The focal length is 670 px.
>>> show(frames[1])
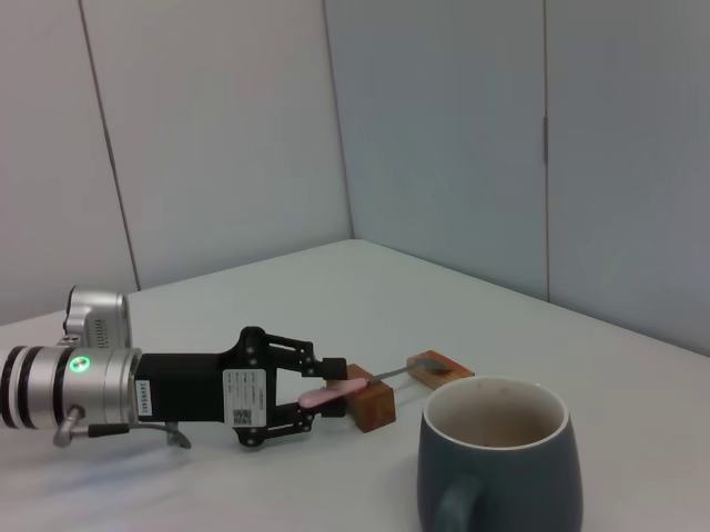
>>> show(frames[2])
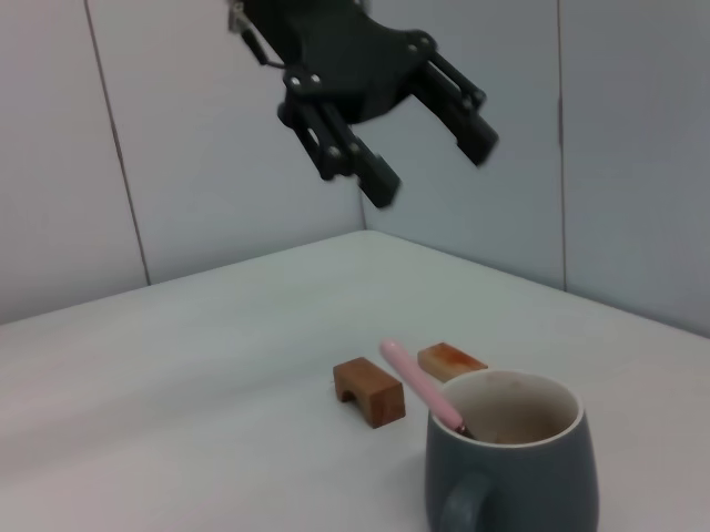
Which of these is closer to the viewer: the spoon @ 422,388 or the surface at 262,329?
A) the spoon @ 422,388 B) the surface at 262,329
A

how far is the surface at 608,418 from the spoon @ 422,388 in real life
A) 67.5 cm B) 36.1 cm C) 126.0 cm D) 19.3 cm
D

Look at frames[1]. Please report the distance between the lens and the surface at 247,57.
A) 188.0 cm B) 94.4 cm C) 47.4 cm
B

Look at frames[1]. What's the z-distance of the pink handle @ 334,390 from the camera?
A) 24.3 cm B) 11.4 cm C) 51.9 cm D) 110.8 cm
C

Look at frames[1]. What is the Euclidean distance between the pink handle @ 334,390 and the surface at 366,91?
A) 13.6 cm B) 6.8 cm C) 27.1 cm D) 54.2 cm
D

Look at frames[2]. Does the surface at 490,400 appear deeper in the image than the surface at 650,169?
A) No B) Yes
A

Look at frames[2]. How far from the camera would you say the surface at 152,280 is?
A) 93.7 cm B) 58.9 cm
A

